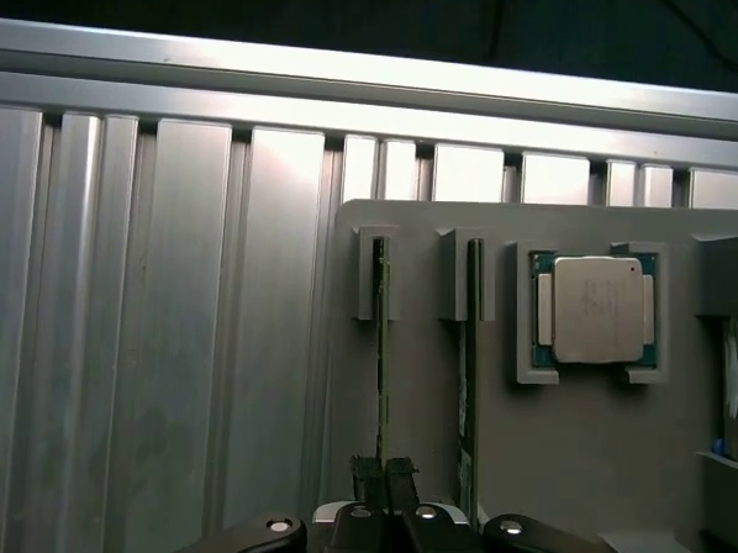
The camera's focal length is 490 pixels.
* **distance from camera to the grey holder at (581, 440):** 0.204m
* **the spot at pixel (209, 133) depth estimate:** 0.208m
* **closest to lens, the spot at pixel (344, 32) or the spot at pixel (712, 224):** the spot at pixel (712, 224)
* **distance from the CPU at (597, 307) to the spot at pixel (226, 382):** 0.155m
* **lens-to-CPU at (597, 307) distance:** 0.194m
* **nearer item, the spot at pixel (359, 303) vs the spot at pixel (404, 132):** the spot at pixel (359, 303)
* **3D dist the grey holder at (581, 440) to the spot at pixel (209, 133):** 0.205m
